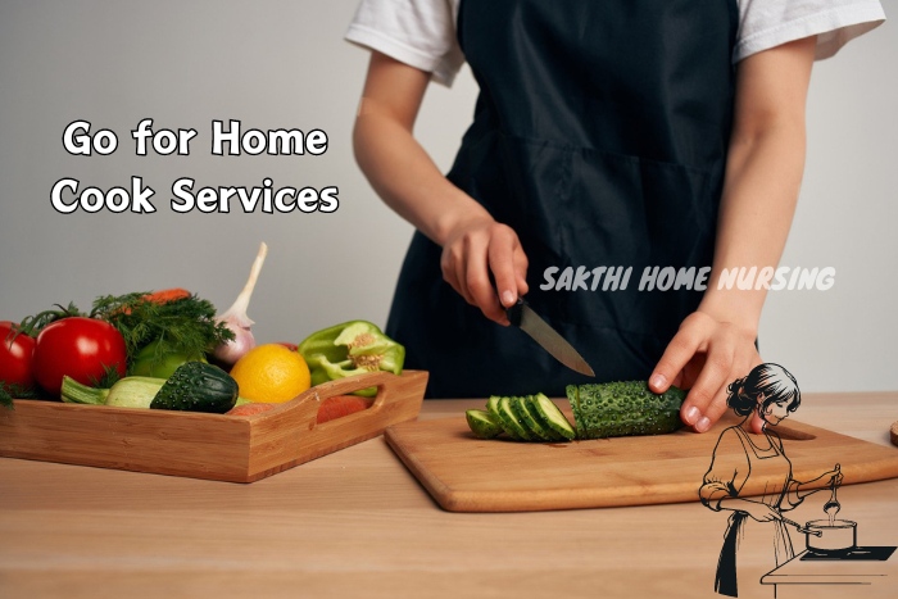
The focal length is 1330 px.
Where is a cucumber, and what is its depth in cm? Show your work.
Location: (624, 409)
Edges: (571, 407), (679, 411)
Span in the image = √((679 − 571)² + (411 − 407)²) = 108 px
Real span ≈ 8.6 cm
Depth = focal length × real span / span in the image = 1330 × 8.6 / 108 = 105.9 cm
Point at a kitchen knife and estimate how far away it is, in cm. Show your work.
Location: (547, 336)
Edges: (511, 307), (594, 375)
Span in the image = √((594 − 511)² + (375 − 307)²) = 107 px
Real span ≈ 9.5 cm
Depth = focal length × real span / span in the image = 1330 × 9.5 / 107 = 118.1 cm
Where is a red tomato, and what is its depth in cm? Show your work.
Location: (77, 352)
Edges: (35, 362), (123, 341)
Span in the image = √((123 − 35)² + (362 − 341)²) = 90 px
Real span ≈ 7.3 cm
Depth = focal length × real span / span in the image = 1330 × 7.3 / 90 = 107.9 cm
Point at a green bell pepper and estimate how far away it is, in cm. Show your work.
Location: (350, 353)
Edges: (300, 353), (404, 353)
Span in the image = 404 − 300 = 104 px
Real span ≈ 9.3 cm
Depth = focal length × real span / span in the image = 1330 × 9.3 / 104 = 118.9 cm
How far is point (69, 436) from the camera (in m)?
1.013
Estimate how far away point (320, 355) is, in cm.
119.4
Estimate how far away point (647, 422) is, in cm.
105.3
